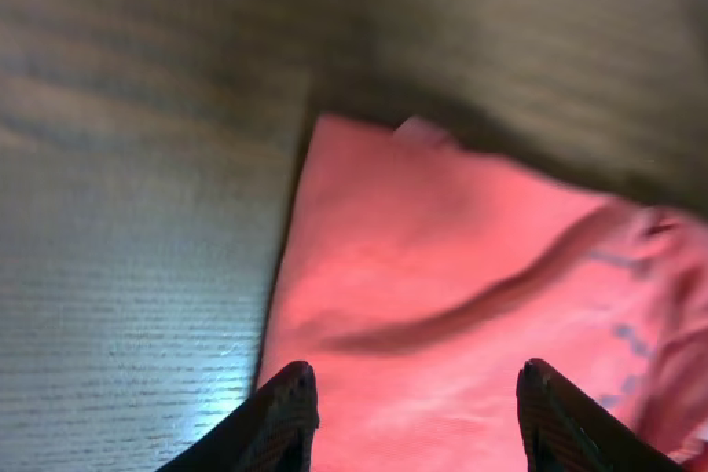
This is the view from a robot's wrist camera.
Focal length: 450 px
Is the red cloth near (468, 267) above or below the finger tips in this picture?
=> above
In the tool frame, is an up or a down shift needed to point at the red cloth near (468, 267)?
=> down
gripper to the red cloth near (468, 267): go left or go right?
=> right
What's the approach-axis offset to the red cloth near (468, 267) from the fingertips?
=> approx. 9.3 cm
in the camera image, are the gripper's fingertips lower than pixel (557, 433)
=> no
